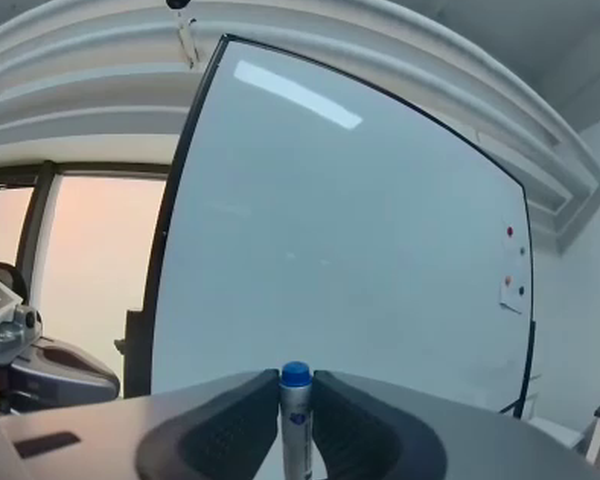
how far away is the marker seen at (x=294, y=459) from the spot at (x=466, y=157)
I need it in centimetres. about 84.1 centimeters
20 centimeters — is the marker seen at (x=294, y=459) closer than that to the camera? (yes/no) yes
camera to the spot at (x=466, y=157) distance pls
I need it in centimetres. about 62.2 centimeters
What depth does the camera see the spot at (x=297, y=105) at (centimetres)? about 43.5 centimeters
